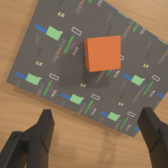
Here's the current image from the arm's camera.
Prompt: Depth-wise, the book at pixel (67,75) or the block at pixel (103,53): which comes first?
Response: The block, I think.

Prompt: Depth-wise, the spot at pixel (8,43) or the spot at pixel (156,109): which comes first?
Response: The spot at pixel (8,43), I think.

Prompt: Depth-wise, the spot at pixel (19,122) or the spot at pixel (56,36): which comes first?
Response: The spot at pixel (56,36), I think.

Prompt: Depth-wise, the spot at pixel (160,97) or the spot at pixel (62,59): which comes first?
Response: The spot at pixel (62,59), I think.

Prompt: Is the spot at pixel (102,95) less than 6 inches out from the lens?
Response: no

